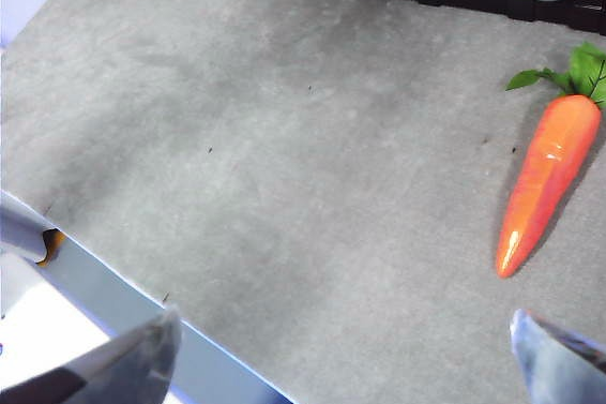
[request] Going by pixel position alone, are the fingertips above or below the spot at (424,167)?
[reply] below
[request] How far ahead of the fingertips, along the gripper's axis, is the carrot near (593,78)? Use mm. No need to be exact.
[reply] approximately 253 mm
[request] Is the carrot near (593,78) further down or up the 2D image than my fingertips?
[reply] up
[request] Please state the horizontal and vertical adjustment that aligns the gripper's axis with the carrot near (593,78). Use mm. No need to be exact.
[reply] right 177 mm and up 47 mm
